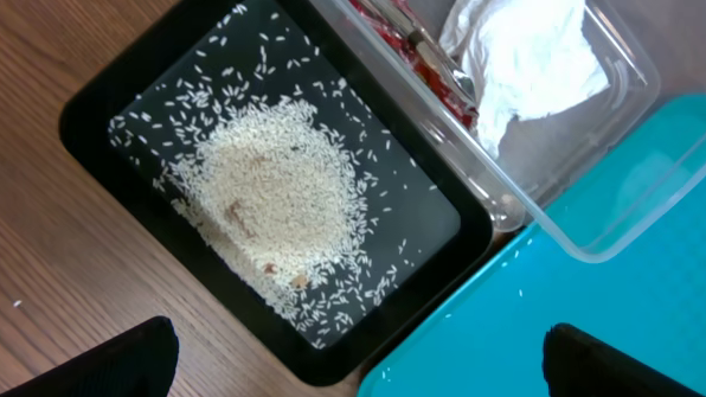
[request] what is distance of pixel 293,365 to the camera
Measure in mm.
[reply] 298
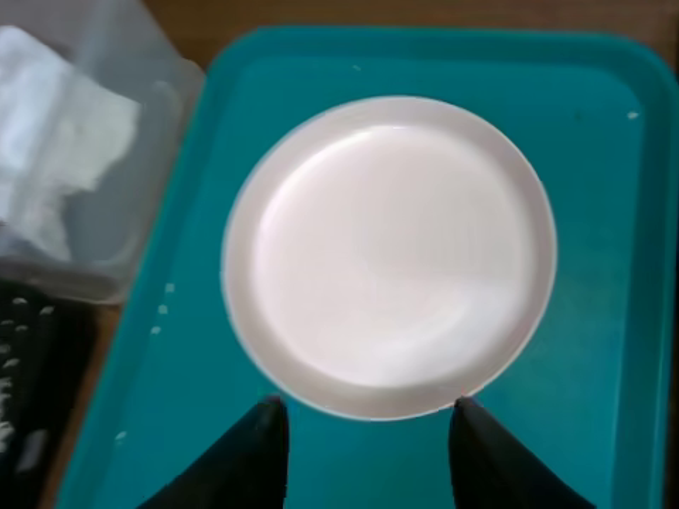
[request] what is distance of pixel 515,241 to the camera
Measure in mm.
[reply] 250
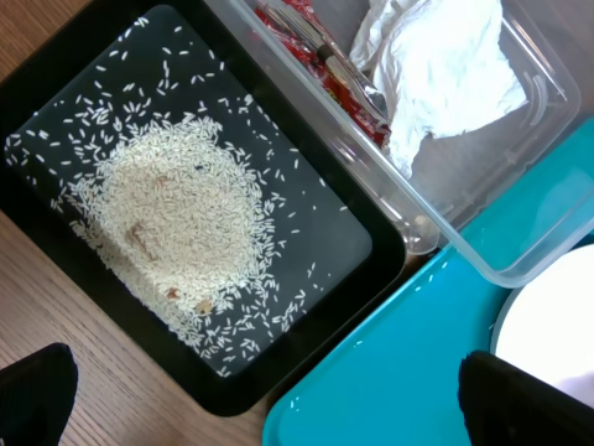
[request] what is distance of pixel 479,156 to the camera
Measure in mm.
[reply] 328
